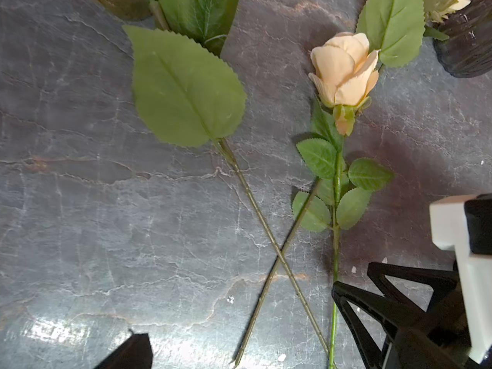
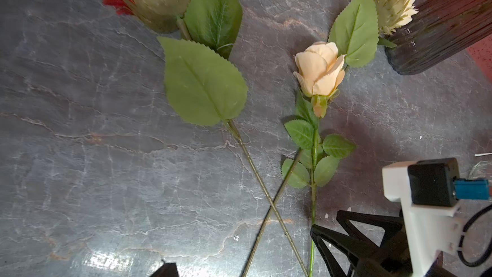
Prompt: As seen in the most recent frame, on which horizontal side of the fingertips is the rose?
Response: right

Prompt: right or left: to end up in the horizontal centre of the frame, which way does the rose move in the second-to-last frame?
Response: left

